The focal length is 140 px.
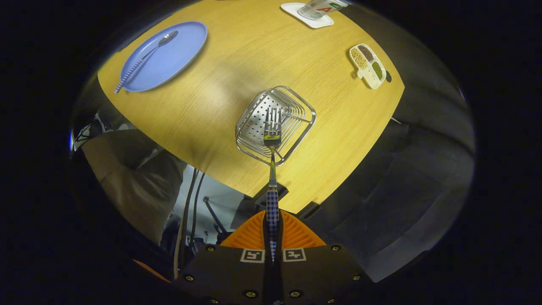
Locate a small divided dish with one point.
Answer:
(368,65)

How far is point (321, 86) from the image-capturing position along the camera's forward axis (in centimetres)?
25.6

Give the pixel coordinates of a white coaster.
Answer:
[321,23]

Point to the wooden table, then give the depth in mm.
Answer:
(237, 63), 196 mm

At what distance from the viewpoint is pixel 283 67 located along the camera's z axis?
220 millimetres

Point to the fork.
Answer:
(272, 140)

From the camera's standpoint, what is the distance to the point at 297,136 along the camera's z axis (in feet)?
0.961

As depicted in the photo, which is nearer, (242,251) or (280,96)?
(242,251)

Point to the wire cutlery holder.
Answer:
(297, 131)

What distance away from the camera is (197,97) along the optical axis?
204 millimetres

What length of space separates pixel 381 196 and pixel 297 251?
513 millimetres

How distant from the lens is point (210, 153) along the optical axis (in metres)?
0.251

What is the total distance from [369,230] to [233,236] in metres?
0.505

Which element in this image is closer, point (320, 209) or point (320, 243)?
point (320, 243)

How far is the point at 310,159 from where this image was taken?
331mm

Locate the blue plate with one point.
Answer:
[169,57]

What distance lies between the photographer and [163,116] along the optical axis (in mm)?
192

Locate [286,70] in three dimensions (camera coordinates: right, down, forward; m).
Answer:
(0.024, -0.192, 0.225)

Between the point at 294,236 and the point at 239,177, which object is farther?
the point at 239,177

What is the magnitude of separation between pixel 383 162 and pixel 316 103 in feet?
1.270

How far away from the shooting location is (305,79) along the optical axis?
0.241 metres

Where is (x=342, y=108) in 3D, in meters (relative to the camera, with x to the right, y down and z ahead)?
(0.170, -0.132, 0.293)

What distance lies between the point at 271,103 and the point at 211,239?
78.77 inches
